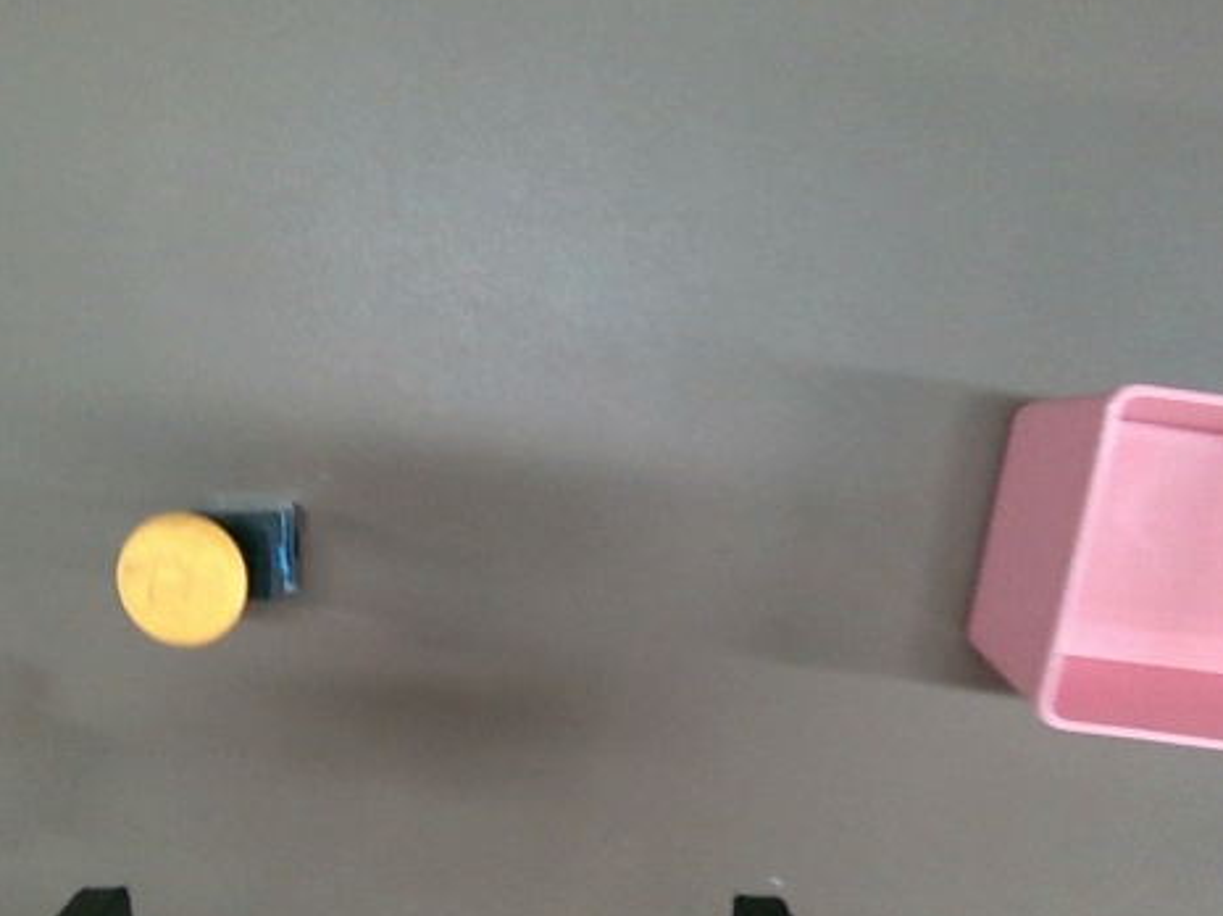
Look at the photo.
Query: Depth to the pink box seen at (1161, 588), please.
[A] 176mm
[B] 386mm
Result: B
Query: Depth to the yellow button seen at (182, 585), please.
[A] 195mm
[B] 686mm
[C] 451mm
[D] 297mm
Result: D
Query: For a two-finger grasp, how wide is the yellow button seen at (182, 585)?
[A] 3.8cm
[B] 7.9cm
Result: A
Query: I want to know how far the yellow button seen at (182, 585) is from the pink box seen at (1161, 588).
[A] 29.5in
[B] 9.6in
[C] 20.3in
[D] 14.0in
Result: D
